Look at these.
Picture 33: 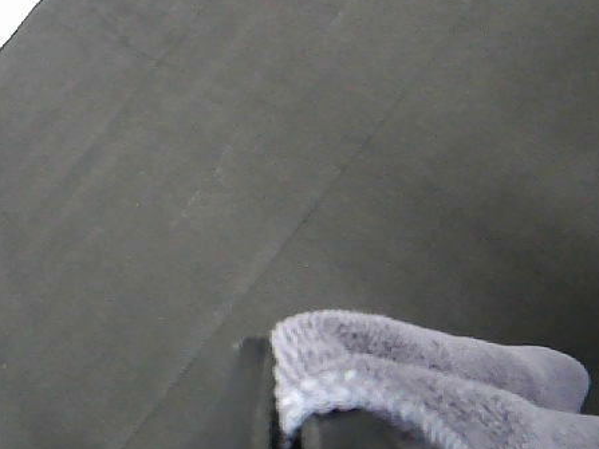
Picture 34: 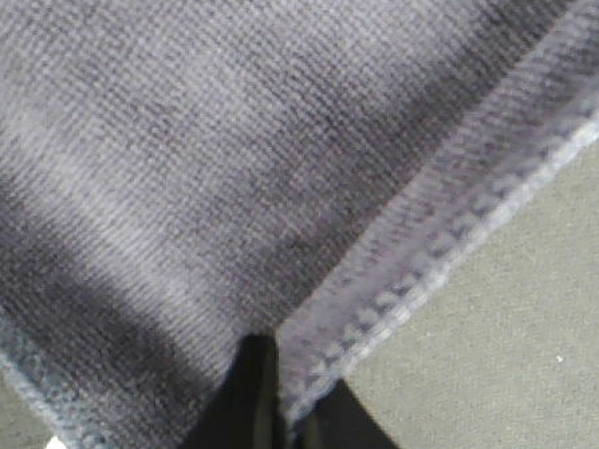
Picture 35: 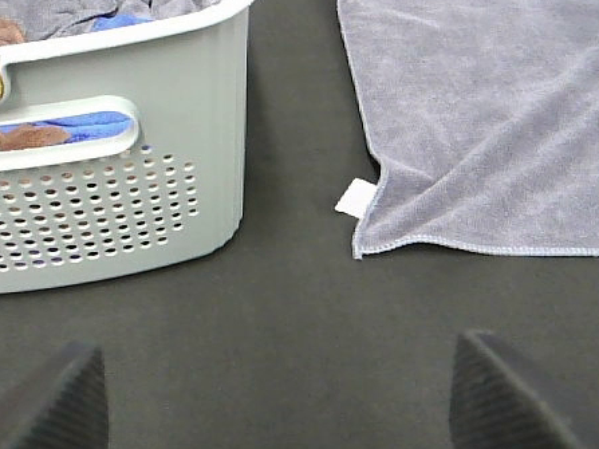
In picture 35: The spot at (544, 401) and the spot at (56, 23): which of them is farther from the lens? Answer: The spot at (56, 23)
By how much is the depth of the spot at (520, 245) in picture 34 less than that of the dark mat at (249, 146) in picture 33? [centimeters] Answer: 49.3 centimetres
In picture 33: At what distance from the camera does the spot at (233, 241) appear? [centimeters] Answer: 63.3 centimetres
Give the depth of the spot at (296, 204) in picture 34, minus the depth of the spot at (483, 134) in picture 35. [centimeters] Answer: -39.5 centimetres
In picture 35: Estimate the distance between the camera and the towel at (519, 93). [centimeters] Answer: 55.3 centimetres
